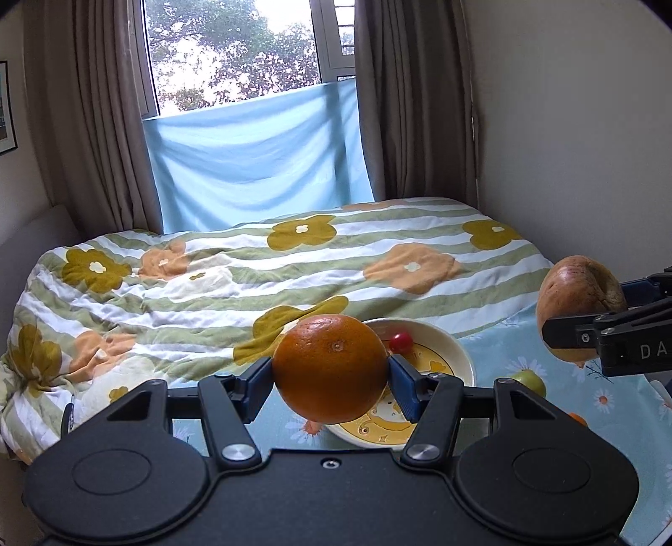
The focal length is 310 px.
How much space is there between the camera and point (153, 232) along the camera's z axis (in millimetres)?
1486

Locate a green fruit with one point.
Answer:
[530, 381]

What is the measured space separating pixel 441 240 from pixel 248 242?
0.707m

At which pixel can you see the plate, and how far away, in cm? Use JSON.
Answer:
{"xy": [460, 355], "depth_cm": 36.5}

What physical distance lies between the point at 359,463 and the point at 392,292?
2.513ft

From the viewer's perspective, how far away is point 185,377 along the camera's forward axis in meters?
0.662

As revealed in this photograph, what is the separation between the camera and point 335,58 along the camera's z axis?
1.232 meters

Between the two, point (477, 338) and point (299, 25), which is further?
point (299, 25)

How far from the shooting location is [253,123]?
1.358 meters

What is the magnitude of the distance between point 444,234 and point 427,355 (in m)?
0.781

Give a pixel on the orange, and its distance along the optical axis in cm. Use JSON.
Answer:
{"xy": [330, 368], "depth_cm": 12.7}

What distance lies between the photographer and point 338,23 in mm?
1127

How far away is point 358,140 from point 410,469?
1611 mm

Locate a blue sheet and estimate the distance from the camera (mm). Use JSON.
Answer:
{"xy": [256, 167], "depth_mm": 1477}

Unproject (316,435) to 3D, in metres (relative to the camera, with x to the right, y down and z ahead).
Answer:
(-0.017, 0.166, 0.334)

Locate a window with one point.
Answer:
(231, 45)

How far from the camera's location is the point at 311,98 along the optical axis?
133.1cm

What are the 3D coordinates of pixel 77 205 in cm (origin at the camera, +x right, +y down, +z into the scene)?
(-132.3, -45.1, 119.0)

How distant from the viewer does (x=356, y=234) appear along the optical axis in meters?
1.121

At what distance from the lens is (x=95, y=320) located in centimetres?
85.0

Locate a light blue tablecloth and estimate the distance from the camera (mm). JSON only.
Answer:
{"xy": [507, 343], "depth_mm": 402}

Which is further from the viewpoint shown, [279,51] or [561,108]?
[279,51]

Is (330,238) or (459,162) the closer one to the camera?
(330,238)
